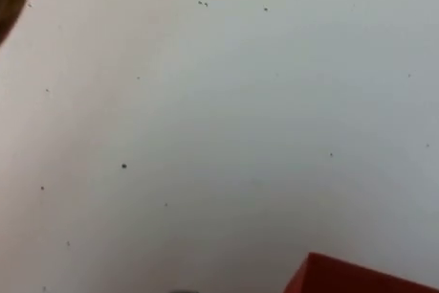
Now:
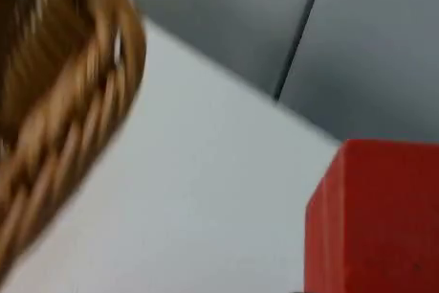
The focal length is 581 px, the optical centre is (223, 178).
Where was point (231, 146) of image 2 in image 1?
out of view
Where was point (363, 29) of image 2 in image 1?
out of view
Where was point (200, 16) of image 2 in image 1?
out of view
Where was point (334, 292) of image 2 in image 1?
on the gripper
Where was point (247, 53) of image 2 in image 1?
out of view
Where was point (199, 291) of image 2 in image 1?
[356, 16]
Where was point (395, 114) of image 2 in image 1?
out of view
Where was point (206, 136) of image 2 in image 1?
out of view
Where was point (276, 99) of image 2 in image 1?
out of view
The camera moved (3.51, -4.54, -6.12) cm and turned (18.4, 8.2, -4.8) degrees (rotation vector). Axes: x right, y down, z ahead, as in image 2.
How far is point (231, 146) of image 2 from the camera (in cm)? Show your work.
In image 1: out of view, so can't triangulate
Depth ≈ 39.5 cm
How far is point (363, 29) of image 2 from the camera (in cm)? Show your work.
In image 1: out of view, so can't triangulate
Depth ≈ 45.9 cm
